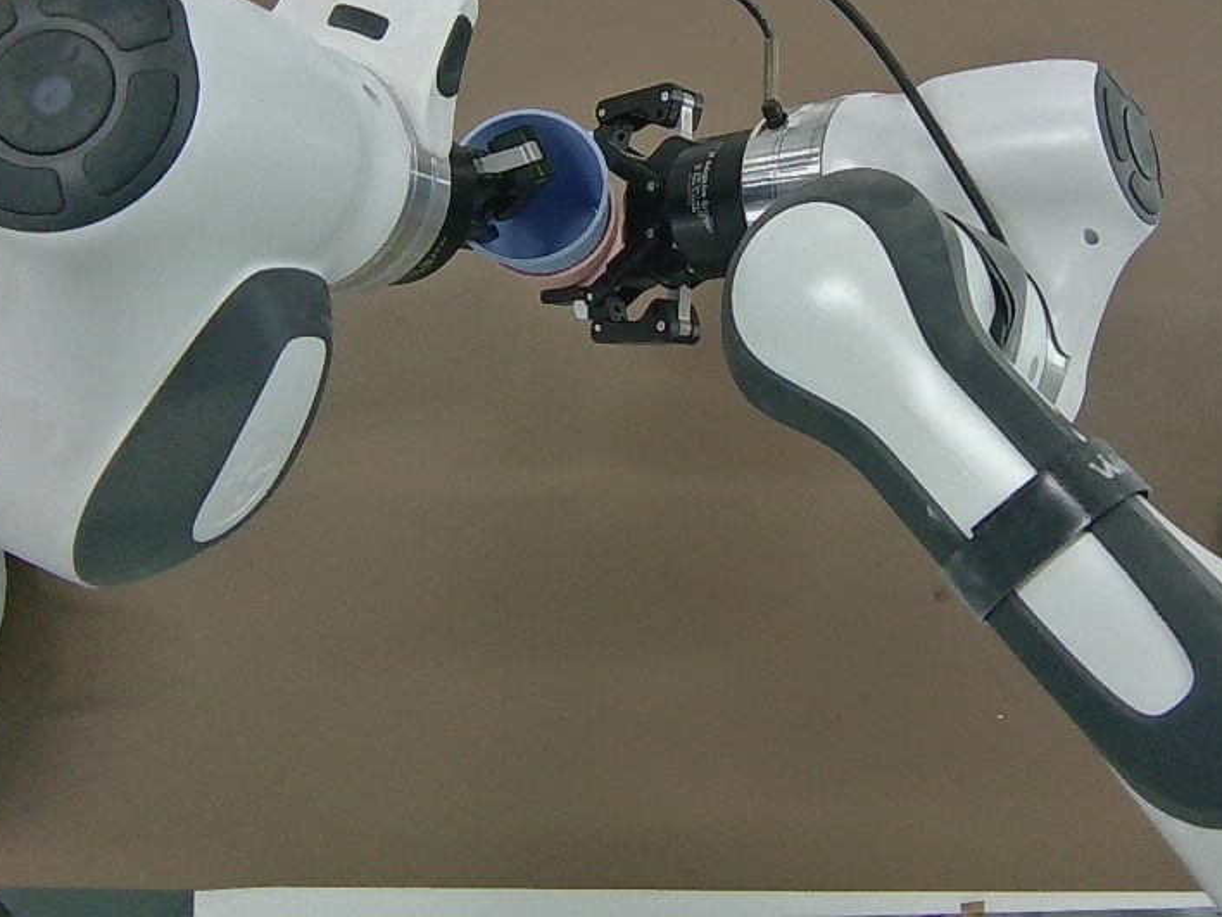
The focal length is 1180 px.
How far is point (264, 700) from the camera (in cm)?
82.1
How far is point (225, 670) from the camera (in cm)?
82.0
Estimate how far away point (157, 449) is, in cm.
32.1
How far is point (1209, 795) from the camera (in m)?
0.334
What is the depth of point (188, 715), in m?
0.815
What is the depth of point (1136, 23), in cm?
88.5
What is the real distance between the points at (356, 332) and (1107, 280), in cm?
56.1
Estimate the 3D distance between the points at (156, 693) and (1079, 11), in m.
0.821
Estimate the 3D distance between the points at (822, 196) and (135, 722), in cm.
67.2
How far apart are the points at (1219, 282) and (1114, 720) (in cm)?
57.9
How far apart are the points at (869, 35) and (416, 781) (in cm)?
62.4
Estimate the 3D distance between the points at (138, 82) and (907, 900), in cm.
75.4
